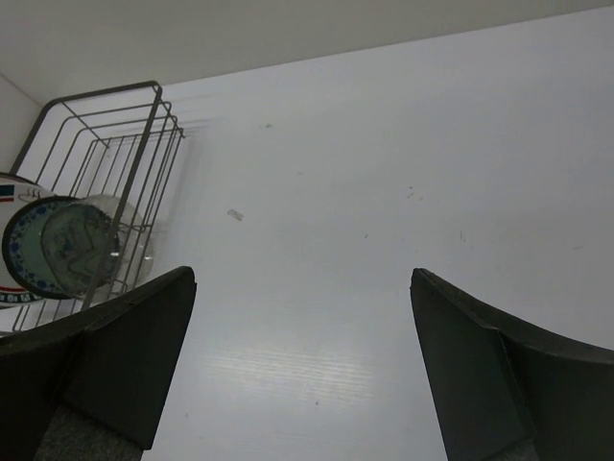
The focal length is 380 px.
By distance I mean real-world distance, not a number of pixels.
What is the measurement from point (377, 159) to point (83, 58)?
604mm

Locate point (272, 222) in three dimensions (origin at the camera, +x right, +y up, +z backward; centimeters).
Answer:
(-6.1, 0.8, -54.3)

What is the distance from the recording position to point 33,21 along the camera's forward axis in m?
0.65

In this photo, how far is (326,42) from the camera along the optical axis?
2.089ft

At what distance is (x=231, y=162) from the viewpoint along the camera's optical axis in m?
0.61

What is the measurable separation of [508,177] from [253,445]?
0.44 meters

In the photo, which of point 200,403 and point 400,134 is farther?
point 400,134

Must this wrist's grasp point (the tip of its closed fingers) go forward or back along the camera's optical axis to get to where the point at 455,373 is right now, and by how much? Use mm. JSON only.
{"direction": "back", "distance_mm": 48}

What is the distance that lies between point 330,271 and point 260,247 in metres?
0.11

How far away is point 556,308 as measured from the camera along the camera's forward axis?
394mm

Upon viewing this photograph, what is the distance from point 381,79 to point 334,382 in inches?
17.99

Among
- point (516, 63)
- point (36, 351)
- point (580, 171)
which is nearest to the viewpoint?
point (36, 351)

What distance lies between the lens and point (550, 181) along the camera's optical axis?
17.90 inches

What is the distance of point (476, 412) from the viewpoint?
8.8 centimetres

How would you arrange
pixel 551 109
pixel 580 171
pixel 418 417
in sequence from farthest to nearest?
1. pixel 551 109
2. pixel 580 171
3. pixel 418 417

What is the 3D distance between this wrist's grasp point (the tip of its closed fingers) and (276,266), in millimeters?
367

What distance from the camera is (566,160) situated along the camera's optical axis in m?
0.46

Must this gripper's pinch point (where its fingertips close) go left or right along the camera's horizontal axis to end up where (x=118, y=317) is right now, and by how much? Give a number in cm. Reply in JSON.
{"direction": "left", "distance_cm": 4.3}

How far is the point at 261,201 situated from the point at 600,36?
53.3cm

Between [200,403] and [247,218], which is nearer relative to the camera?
[200,403]

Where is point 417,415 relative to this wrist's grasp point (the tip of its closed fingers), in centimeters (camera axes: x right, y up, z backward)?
(11.2, -17.6, -24.0)

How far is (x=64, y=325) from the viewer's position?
8.7 cm

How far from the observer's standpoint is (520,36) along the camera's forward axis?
1.842 feet

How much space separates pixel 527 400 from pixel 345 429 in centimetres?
38.3

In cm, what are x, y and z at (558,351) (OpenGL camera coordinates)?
(4.5, -2.3, -6.8)

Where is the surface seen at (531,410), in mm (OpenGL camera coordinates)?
(39, -33, -67)
